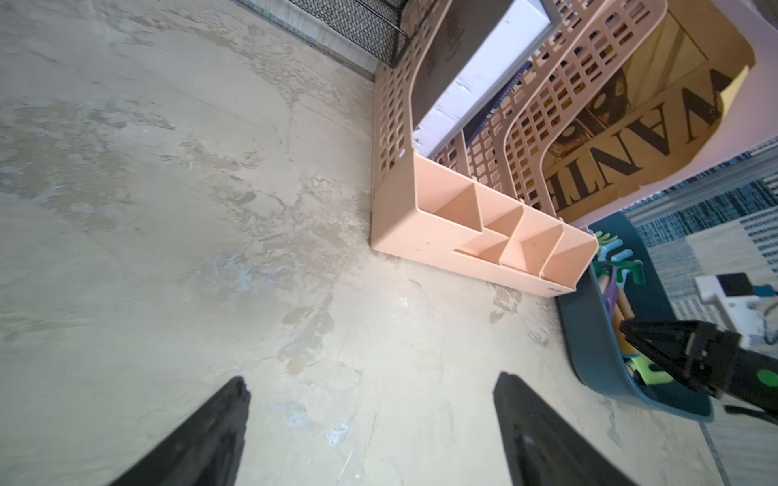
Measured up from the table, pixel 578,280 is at 4.5 centimetres.
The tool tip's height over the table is 16.2 centimetres.
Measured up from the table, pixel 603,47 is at 21.8 centimetres.
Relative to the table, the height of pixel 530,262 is 4.1 centimetres.
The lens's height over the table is 25.7 centimetres.
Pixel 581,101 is 17.2 centimetres above the table.
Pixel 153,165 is 0.0 centimetres above the table.
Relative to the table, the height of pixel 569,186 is 11.1 centimetres.
